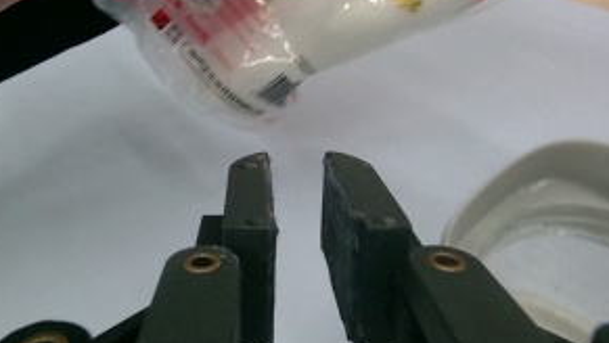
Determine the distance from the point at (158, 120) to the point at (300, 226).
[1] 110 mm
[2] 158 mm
[2] 158 mm
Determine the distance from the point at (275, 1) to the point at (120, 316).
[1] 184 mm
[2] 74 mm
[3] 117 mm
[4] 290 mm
[1] 184 mm
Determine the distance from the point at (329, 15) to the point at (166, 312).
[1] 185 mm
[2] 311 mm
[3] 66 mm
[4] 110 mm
[1] 185 mm
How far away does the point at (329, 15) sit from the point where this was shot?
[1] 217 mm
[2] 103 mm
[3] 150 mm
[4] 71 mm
[1] 217 mm
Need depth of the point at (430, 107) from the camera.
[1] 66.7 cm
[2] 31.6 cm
[2] 31.6 cm
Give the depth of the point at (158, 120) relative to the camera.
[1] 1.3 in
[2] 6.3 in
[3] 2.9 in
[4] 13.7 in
[4] 13.7 in
